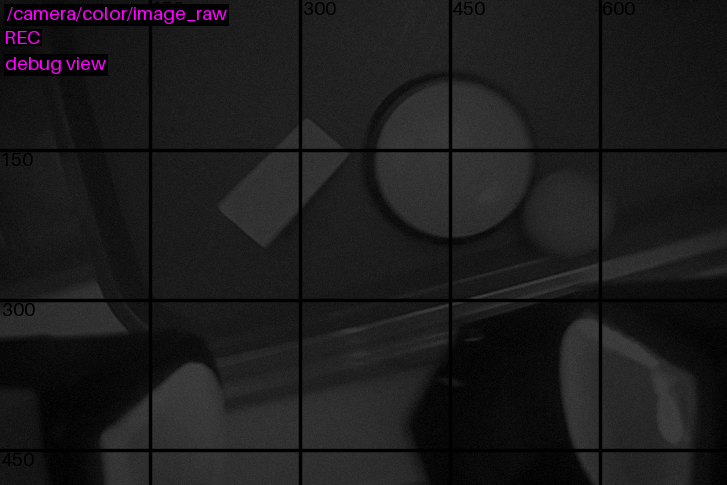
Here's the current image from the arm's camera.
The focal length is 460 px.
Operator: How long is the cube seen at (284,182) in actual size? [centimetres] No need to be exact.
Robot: 6 centimeters
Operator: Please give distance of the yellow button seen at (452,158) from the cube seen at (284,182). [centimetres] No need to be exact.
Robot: 8 centimeters
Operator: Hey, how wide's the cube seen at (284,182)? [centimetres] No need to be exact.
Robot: 3 centimeters
